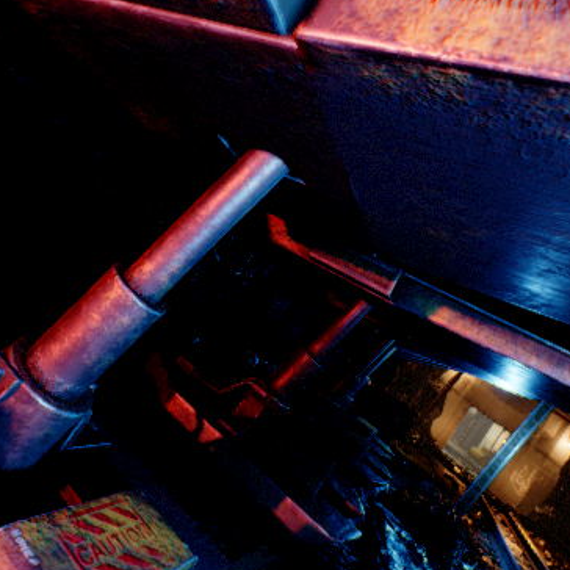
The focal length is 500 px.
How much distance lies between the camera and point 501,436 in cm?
4822

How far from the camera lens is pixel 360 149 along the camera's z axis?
1337 millimetres

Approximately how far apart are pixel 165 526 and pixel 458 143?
1.70 metres

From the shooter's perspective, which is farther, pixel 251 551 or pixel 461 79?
pixel 251 551

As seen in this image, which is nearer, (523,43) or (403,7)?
(523,43)

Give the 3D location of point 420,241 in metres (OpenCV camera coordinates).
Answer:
(0.51, -0.18, 1.97)

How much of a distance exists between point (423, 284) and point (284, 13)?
2.91 meters

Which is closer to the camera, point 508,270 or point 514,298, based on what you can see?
point 508,270

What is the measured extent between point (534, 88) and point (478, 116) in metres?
0.15

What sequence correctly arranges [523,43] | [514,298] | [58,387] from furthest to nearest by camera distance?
1. [514,298]
2. [58,387]
3. [523,43]

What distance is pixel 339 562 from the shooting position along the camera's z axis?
3945 mm

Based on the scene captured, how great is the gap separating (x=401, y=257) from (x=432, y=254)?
0.91ft

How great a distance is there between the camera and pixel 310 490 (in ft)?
13.3

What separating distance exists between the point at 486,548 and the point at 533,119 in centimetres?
949

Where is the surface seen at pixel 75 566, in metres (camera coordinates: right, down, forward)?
(-0.59, 0.77, 1.49)

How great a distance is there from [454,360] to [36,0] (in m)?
6.06

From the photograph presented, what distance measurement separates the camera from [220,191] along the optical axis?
1.77 metres

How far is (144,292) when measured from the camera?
5.87ft

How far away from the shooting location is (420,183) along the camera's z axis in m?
1.41

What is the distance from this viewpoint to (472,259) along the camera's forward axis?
1.91 meters

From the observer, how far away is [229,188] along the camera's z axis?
69.3 inches

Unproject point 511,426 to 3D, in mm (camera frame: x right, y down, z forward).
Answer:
(8674, 5271, 21385)

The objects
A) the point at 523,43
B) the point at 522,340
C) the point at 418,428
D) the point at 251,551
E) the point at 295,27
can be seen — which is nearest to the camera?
the point at 523,43
